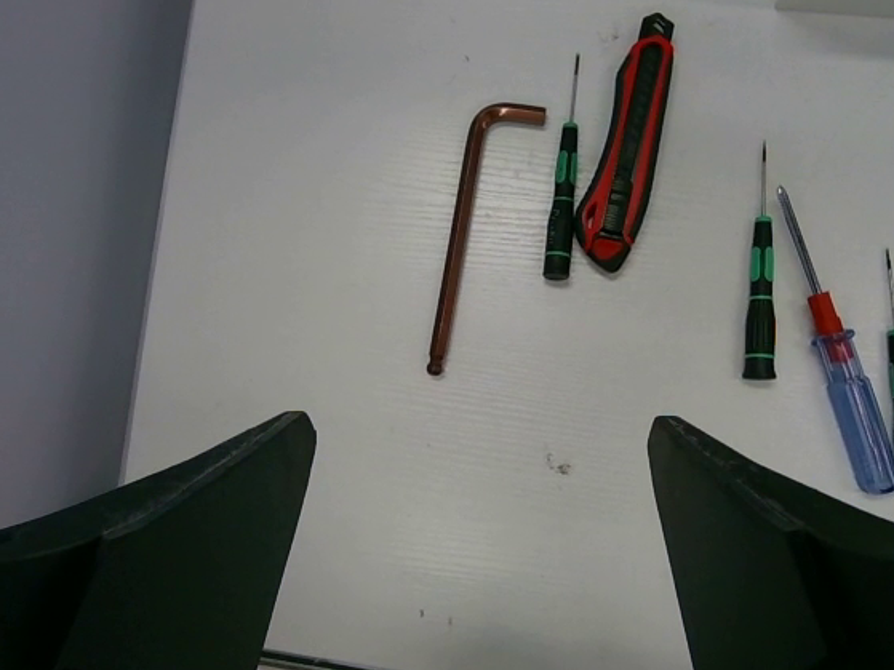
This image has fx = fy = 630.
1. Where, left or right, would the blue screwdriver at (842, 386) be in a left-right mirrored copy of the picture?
Left.
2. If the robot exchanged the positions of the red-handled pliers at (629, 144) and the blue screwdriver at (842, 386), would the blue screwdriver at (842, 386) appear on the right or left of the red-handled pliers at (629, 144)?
Left.
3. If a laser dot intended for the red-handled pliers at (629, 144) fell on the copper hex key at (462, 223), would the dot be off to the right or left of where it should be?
Left.
